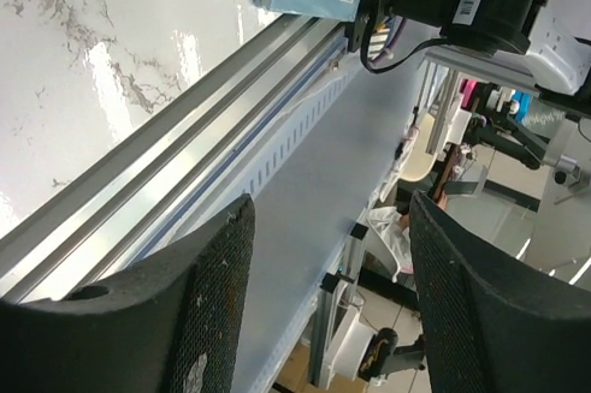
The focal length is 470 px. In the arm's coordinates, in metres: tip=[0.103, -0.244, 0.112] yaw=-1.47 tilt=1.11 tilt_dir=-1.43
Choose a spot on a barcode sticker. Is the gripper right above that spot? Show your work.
Barcode sticker: at (470, 1)
Spot straight below the gripper: (76, 93)
Offset right in the picture ≈ 0.311 m
Offset up in the picture ≈ -0.111 m (measured parallel to the ground, though from here the point appears above the landing spot)
Picture right, in the arm's axes = (cos(yaw), sin(yaw)) = (cos(-1.47), sin(-1.47)) = (0.101, -0.995)
Picture up, in the arm's axes = (-sin(yaw), cos(yaw)) = (0.995, 0.101)
Move = offset right × picture right + offset up × picture up = 0.311 × (0.101, -0.995) + (-0.111) × (0.995, 0.101) = (-0.079, -0.321) m
Goal = tip + move = (0.103, -0.244) + (-0.079, -0.321) = (0.024, -0.565) m
Distance to move = √((-0.079)² + (-0.321)²) = 0.331 m
Lined up (within 0.02 m)? 0.331 ≥ 0.02, so no
